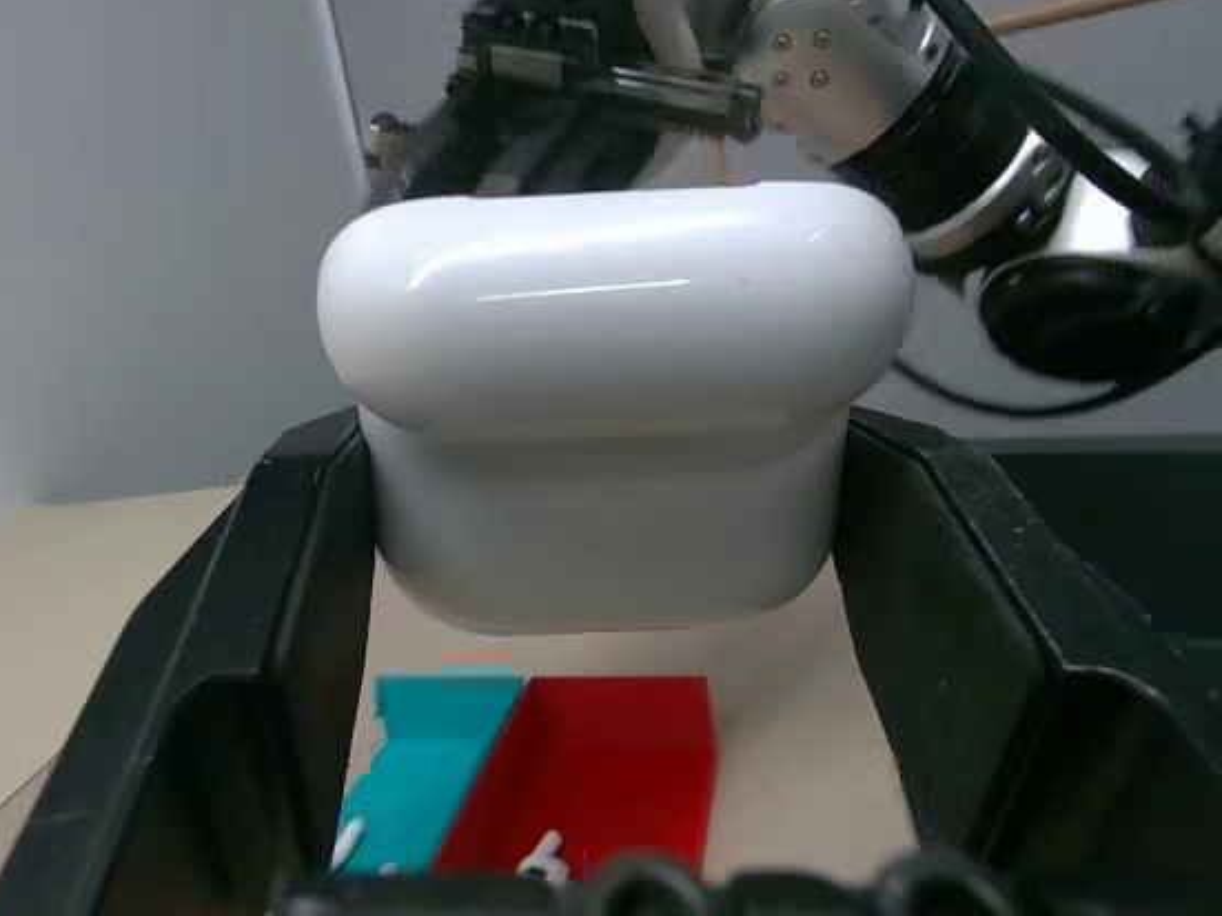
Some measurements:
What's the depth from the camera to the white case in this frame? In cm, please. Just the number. 7.2
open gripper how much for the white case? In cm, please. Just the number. 4.5
